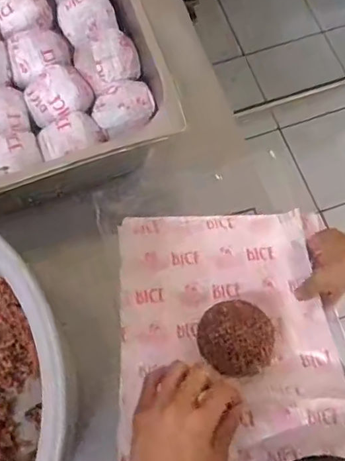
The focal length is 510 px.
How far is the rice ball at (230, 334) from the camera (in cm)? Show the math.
Opposite edges: (196, 338), (275, 338)
Actual size: about 8.9 cm
Size in the image = 275 - 196 = 79 px
Depth = focal length * actual size / size in the image = 510 * 8.9 / 79 = 57.5 cm
